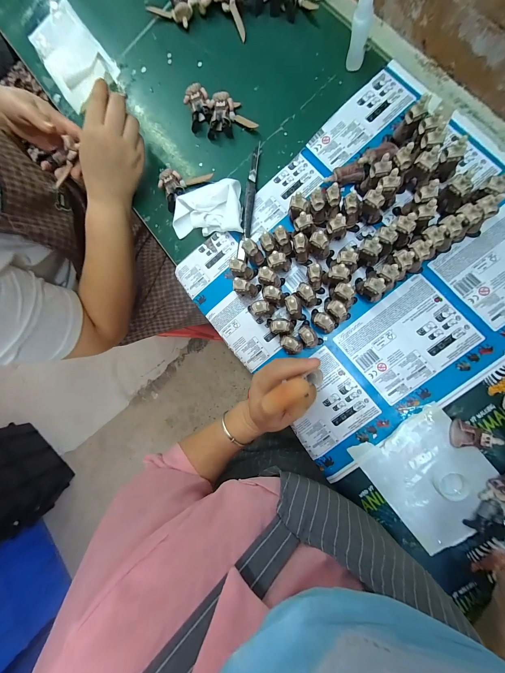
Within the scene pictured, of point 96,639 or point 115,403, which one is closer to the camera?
point 96,639

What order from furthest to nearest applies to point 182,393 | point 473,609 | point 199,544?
point 182,393
point 473,609
point 199,544

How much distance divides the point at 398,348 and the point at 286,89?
0.403 meters

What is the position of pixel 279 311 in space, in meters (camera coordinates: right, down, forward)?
(0.037, -0.034, 0.332)

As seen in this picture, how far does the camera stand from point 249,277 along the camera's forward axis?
0.326 metres

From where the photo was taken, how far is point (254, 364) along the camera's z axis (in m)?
0.336

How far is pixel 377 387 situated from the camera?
0.987 ft

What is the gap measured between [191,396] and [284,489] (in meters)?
0.935

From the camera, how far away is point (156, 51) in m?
0.390

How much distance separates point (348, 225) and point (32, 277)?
0.442 metres

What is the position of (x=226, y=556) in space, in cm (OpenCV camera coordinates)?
(-1.9, 15.9, 17.2)

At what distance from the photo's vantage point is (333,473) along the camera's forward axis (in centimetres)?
30.9

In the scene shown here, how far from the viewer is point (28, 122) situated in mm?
341

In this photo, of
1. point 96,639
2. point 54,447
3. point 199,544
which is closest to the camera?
point 96,639

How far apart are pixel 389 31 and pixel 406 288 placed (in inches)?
13.79

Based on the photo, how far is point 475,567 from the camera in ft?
0.892

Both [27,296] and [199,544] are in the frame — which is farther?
[27,296]

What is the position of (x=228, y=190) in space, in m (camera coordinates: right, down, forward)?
(-0.033, -0.200, 0.324)

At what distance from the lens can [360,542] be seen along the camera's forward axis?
217 mm

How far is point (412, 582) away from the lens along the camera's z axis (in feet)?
0.706

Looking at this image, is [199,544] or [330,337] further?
[330,337]

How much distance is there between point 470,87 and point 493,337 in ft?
1.028

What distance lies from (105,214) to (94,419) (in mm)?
1231
